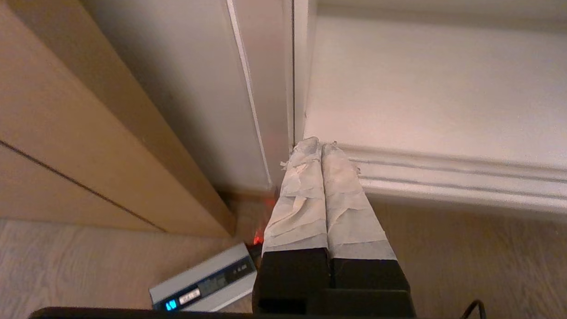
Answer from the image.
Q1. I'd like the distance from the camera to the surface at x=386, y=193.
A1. Estimated at 70.9 cm.

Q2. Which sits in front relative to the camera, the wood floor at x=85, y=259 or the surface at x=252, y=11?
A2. The surface at x=252, y=11 is closest.

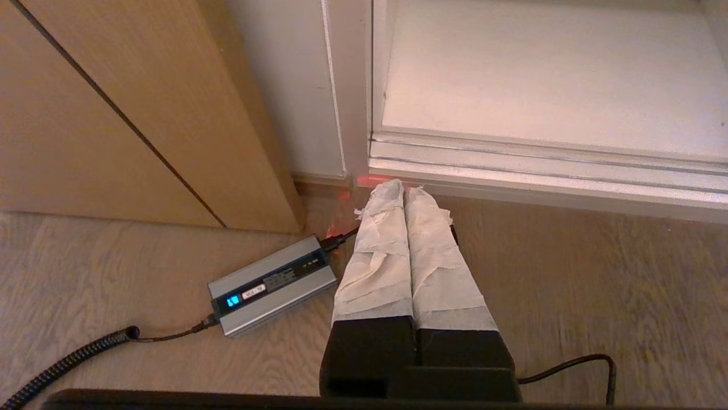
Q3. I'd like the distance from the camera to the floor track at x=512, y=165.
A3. Estimated at 77.1 cm.

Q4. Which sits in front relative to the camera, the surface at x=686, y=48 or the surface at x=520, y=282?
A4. The surface at x=520, y=282 is closest.

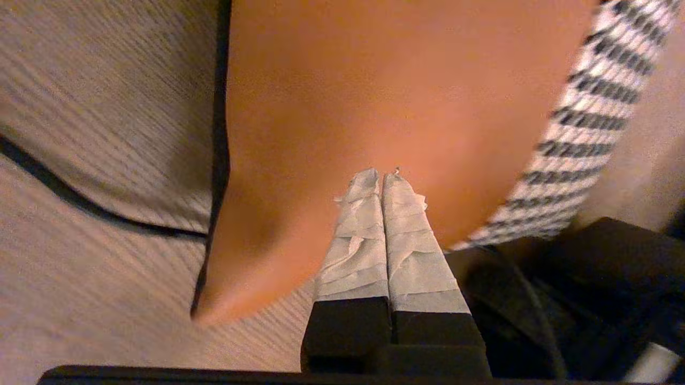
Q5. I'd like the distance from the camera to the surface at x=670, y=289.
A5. Estimated at 34.5 cm.

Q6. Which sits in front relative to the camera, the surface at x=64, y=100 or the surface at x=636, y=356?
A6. The surface at x=64, y=100 is closest.

